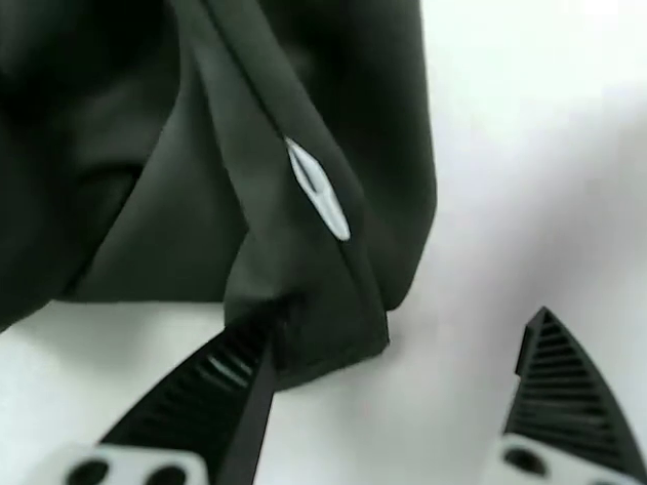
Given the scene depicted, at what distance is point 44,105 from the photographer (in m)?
0.14

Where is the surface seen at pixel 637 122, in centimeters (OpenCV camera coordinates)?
(9.6, -3.7, 14.2)

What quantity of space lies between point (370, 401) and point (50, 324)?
0.12m

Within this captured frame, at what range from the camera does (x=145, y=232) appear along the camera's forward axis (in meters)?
0.15

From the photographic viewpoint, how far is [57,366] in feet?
0.58

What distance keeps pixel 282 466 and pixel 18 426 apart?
108 millimetres

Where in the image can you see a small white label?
[318, 198]

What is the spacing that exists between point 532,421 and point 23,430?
7.72 inches

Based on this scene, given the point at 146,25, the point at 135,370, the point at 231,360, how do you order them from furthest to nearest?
the point at 135,370, the point at 146,25, the point at 231,360

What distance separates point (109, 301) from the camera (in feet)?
0.54

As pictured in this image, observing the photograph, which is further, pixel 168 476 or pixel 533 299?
pixel 533 299

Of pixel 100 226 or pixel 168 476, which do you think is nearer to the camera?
pixel 168 476

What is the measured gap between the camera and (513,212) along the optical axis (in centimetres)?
15.2

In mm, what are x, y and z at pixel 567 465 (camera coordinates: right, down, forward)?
(38, 34, 71)

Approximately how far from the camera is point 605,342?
0.547 ft

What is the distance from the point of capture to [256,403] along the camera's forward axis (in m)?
0.10

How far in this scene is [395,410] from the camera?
7.06 inches

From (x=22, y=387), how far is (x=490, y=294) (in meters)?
0.18
